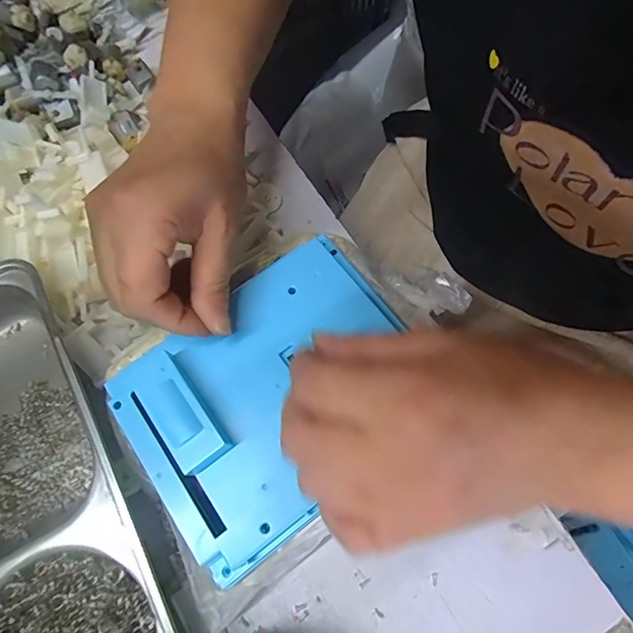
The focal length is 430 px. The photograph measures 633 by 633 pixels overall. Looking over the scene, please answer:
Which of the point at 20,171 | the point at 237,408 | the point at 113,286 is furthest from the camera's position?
the point at 20,171

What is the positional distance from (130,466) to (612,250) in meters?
0.305

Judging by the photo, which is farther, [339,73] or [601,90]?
[339,73]

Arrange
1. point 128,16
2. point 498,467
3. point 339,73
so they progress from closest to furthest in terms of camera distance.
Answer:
1. point 498,467
2. point 128,16
3. point 339,73

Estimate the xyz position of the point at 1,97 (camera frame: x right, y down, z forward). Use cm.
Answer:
(-24.5, -17.1, 33.7)

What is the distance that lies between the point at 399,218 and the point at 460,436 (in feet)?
0.977

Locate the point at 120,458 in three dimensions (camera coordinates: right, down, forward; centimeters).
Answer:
(-12.3, 8.9, 27.2)

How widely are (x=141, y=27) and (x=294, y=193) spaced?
0.218 meters

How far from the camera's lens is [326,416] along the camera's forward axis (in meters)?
0.160

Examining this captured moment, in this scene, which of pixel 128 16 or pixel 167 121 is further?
pixel 128 16

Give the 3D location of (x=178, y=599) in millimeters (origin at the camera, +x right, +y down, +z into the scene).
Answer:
(-80, 164, 251)

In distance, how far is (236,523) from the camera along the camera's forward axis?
0.211m

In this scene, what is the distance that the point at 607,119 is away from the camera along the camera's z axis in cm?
16.9

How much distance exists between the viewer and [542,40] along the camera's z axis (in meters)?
0.171

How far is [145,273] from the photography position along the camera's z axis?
19.2cm

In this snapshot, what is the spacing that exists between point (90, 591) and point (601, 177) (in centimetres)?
31.6

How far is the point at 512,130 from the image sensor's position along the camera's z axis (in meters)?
0.201

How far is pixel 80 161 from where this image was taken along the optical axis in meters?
0.308

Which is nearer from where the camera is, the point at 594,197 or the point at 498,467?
the point at 498,467

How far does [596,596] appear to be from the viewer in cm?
25.2

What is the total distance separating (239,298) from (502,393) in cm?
15.4

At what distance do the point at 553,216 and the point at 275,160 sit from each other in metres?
0.207

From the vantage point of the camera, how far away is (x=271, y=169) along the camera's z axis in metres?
0.344
